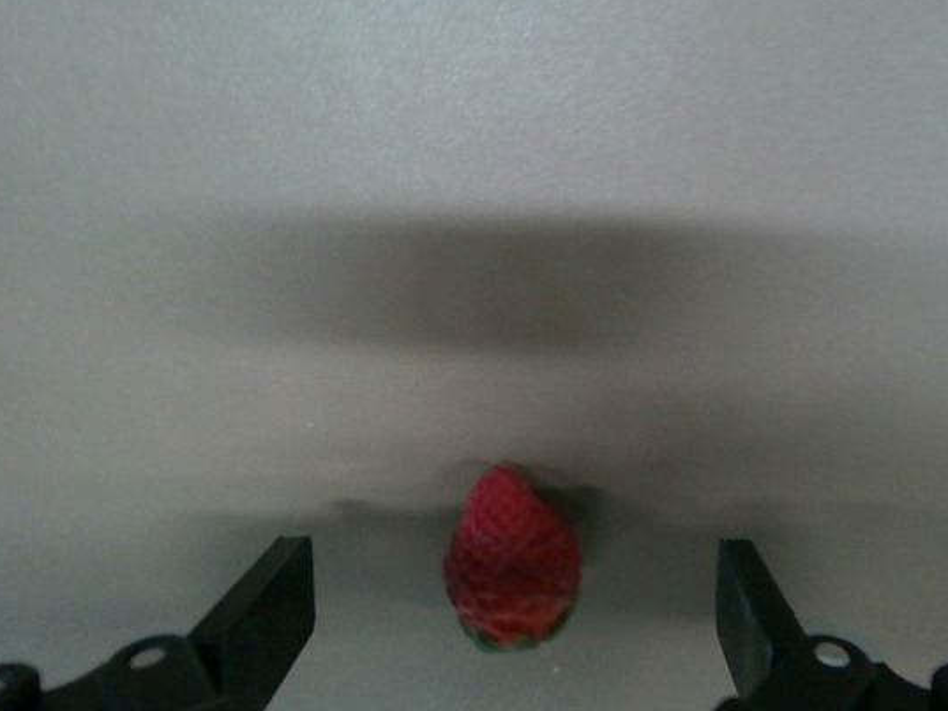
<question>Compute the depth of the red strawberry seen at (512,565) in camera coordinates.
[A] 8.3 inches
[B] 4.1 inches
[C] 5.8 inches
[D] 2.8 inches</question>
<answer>[C]</answer>
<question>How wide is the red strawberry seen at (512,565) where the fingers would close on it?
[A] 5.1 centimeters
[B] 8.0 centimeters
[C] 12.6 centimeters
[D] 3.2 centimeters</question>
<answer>[D]</answer>
